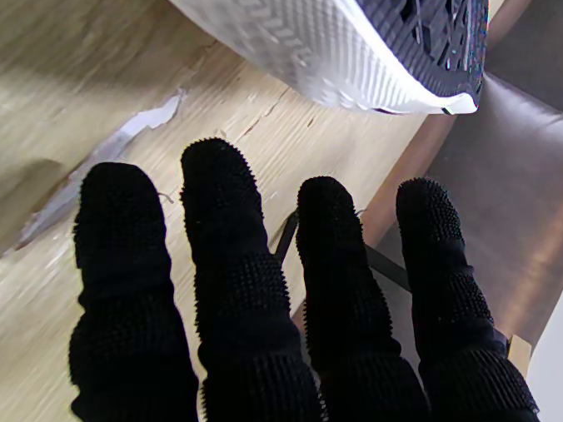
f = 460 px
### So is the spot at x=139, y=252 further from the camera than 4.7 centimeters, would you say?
Yes.

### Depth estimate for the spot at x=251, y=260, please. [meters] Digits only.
0.096

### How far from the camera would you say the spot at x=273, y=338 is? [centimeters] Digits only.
9.0

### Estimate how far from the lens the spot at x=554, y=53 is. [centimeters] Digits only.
47.9

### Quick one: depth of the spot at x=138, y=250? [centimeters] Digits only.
9.3

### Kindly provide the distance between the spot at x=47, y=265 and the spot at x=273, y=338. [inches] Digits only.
3.2

